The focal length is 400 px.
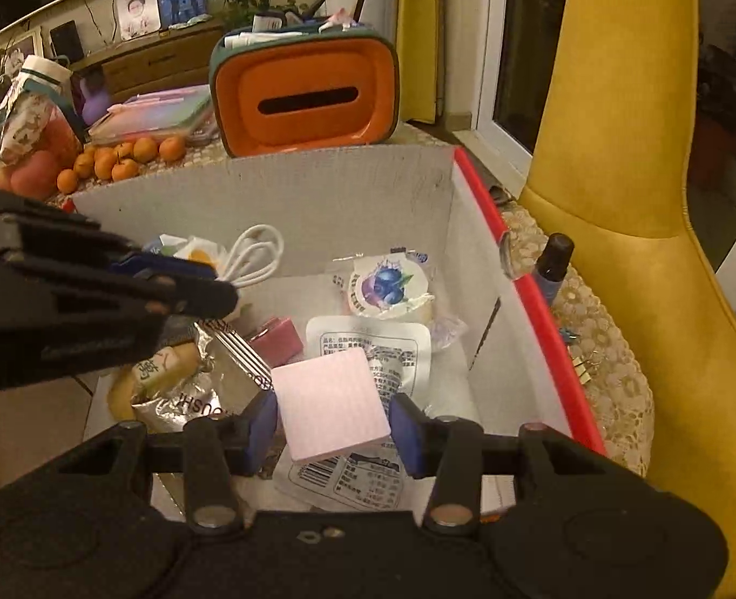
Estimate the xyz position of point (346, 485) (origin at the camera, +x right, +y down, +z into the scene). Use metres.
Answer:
(-0.009, 0.090, 0.181)

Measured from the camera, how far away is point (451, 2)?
1141 millimetres

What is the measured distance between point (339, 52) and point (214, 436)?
0.370 m

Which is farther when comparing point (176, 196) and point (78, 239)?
point (176, 196)

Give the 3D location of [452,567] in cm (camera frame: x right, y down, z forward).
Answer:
(1.2, 3.7, 4.6)

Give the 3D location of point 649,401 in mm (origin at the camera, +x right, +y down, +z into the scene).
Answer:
(214, 74, 242)

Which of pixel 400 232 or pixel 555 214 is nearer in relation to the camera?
pixel 400 232

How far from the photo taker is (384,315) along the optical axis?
230mm

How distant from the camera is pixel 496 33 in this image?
3.724 ft

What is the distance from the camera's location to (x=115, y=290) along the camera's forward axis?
10.5 cm

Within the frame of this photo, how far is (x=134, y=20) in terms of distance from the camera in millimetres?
1261

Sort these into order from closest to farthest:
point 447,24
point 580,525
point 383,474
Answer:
1. point 580,525
2. point 383,474
3. point 447,24

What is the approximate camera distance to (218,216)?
0.839 feet

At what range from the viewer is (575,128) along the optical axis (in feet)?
1.067

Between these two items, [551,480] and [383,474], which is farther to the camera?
[383,474]

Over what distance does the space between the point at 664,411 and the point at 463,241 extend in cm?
28.7

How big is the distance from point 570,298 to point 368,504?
229 mm

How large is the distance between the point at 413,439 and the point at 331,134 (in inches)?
14.62

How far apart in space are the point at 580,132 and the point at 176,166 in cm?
46.3

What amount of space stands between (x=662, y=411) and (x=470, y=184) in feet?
1.011

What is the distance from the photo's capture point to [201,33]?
119.0cm

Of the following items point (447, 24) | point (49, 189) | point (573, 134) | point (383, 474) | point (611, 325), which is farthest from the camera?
point (447, 24)

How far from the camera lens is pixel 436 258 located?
0.305 meters
